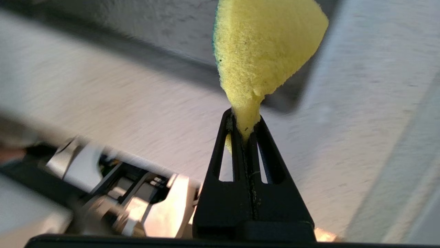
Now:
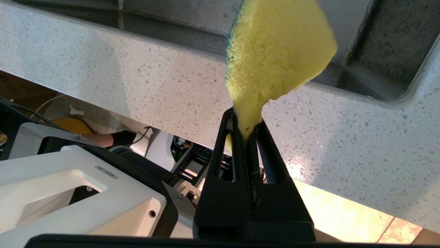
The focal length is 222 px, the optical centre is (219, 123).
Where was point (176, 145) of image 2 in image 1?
[104, 161]
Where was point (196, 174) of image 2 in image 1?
[124, 192]
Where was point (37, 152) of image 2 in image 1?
out of view
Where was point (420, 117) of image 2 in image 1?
[301, 129]
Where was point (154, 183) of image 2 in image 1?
[58, 198]
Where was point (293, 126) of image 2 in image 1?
[200, 134]
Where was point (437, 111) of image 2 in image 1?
[312, 125]
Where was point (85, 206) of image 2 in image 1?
out of view
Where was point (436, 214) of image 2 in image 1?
[316, 214]
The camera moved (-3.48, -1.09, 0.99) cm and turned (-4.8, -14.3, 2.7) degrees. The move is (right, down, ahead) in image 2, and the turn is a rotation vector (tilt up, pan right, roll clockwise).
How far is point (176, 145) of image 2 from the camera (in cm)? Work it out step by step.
Same point in image 1: (104, 161)
Lens distortion: small
With the camera's turn undone = (104, 161) rotated by (4.8, 14.3, -2.7) degrees = (169, 143)
Shift in x = 169 − 176 = -7 px, too small to triangulate
Depth by eye ≈ 110.1 cm
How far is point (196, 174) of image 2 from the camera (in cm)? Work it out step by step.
Same point in image 1: (124, 192)
Lens distortion: small
With the camera's turn undone = (124, 192) rotated by (4.8, 14.3, -2.7) degrees = (188, 171)
Shift in x = 188 − 196 = -8 px, too small to triangulate
Depth by eye ≈ 98.4 cm
